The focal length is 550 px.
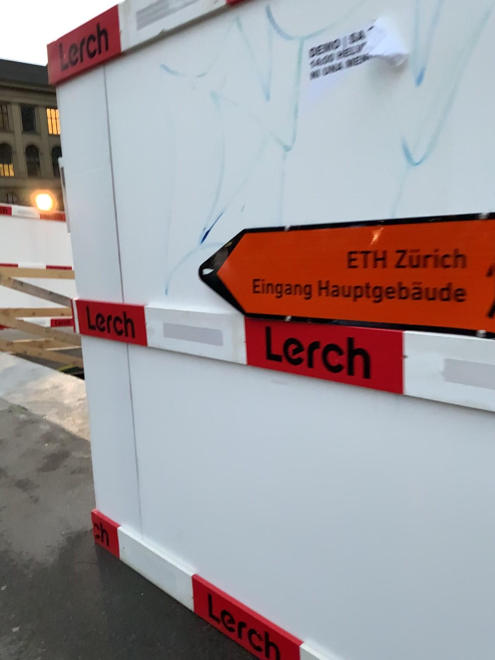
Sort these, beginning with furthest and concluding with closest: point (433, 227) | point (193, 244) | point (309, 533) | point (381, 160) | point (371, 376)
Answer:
point (193, 244) → point (309, 533) → point (371, 376) → point (381, 160) → point (433, 227)

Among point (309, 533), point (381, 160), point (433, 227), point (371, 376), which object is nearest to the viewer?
point (433, 227)

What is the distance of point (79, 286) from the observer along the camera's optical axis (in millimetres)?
2223

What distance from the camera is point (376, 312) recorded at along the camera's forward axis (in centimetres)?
126

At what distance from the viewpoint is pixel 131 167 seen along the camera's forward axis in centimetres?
188

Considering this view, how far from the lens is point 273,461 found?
161 cm

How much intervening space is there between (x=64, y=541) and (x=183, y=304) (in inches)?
55.2

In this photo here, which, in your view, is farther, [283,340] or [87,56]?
[87,56]

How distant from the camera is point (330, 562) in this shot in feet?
5.05

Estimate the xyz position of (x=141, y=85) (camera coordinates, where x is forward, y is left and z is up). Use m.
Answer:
(1.78, 0.34, 0.77)

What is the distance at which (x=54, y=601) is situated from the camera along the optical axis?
6.83 ft

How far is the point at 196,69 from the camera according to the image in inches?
63.1

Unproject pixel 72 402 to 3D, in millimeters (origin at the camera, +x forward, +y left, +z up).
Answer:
(4277, 1362, -621)

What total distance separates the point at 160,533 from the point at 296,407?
3.27 feet

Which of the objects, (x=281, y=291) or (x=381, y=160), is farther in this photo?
(x=281, y=291)

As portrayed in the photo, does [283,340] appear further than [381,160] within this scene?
Yes

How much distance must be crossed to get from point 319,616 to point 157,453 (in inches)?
31.7

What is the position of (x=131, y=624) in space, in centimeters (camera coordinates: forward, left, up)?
(192, 40, -106)

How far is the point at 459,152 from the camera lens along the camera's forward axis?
3.59 ft

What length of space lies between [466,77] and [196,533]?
164 centimetres

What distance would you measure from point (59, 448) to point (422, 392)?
286cm

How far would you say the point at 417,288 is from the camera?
1.18 meters

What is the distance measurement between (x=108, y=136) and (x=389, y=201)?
117 cm
